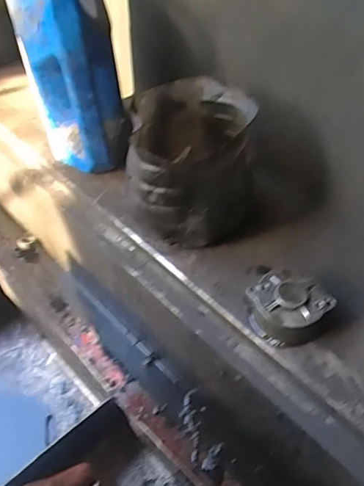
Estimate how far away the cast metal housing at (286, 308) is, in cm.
50.8
